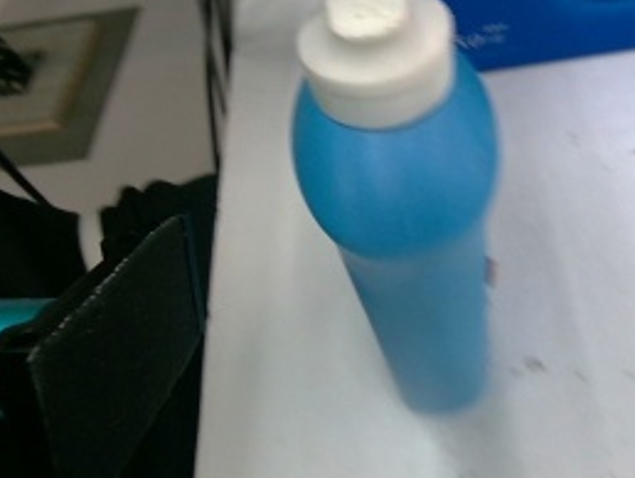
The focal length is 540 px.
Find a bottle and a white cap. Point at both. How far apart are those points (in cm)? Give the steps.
Bottle: at (395, 151), depth ~ 11.4 cm
White cap: at (372, 45), depth ~ 10.0 cm
Difference across the image ~ 1.9 cm
Depth difference = 11.4 - 10.0 = 1.4 cm
Total distance = sqrt(difference across the image**2 + depth difference**2) = sqrt(1.9**2 + 1.4**2) = 2.4 cm
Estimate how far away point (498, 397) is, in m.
0.245
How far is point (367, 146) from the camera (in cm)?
11.4
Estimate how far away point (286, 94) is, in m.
0.378
